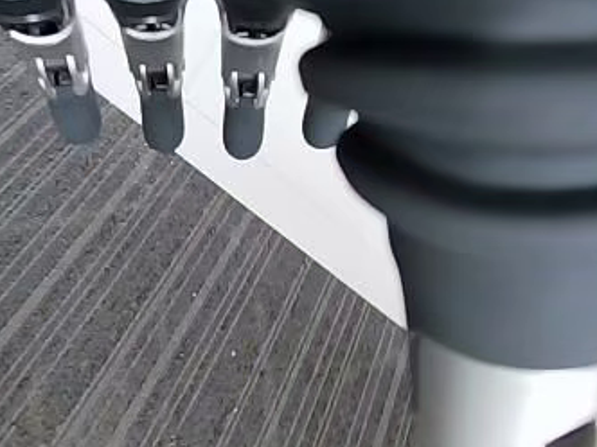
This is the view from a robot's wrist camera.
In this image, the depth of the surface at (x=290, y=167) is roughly 71.8 centimetres.
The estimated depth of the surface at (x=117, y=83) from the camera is 72.9 centimetres.
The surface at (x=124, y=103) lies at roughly 74.9 centimetres from the camera.
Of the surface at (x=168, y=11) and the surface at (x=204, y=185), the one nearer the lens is the surface at (x=168, y=11).
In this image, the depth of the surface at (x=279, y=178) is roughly 73.7 centimetres.
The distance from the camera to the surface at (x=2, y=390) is 51.7 centimetres.
